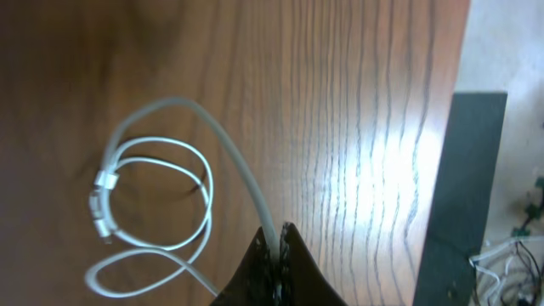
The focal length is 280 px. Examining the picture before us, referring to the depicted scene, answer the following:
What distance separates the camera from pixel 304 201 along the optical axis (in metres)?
0.252

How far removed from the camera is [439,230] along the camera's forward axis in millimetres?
1227

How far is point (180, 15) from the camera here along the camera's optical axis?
0.207m

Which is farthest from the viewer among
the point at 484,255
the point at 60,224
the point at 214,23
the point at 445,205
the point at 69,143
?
the point at 484,255

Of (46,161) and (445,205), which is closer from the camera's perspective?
(46,161)

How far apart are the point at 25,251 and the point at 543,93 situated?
159.4 cm

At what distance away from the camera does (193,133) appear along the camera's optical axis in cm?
23.2

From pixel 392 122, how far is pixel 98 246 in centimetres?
29.2

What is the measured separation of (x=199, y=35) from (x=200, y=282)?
229 mm

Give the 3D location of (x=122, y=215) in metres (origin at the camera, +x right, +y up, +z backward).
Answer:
(-0.135, -0.058, -0.252)

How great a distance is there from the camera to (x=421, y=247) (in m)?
0.268

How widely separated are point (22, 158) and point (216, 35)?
0.650 feet

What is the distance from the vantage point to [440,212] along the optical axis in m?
1.200

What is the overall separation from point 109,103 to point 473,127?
1.303 metres

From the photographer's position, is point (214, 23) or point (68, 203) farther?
point (68, 203)

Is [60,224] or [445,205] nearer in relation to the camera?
[60,224]

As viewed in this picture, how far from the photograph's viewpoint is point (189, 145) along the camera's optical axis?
235 mm

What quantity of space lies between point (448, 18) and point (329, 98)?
0.356 feet

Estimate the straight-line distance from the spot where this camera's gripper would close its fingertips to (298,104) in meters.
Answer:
0.154

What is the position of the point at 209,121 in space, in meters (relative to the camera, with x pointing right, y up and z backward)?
(-0.050, 0.025, -0.230)

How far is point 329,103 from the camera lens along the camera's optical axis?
8.97 inches

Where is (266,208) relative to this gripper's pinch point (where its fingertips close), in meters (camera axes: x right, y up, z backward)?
(-0.002, -0.017, -0.157)

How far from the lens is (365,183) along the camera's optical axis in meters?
0.247

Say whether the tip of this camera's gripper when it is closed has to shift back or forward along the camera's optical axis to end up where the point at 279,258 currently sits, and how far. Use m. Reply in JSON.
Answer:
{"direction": "back", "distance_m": 0.025}

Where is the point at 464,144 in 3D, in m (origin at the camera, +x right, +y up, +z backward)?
(0.800, 0.028, -1.121)

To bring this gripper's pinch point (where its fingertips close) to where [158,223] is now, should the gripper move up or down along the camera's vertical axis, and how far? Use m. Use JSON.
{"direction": "down", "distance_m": 0.031}

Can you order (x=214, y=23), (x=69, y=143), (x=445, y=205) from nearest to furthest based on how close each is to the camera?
(x=214, y=23) < (x=69, y=143) < (x=445, y=205)
